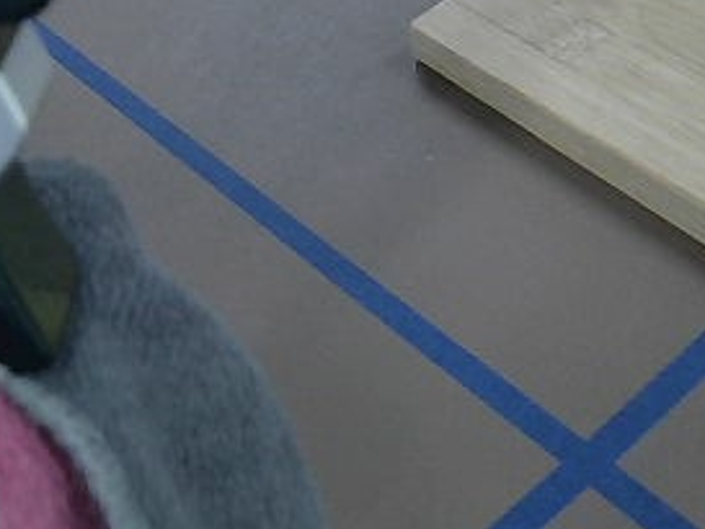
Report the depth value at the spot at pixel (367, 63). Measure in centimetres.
I'd estimate 47cm.
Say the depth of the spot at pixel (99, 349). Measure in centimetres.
Roughly 16cm from the viewpoint.
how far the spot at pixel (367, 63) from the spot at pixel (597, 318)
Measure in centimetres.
Just about 15cm.
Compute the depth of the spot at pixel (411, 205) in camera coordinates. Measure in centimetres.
42cm from the camera.
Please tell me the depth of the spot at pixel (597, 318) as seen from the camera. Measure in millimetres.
Around 384mm.
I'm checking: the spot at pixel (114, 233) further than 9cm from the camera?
yes
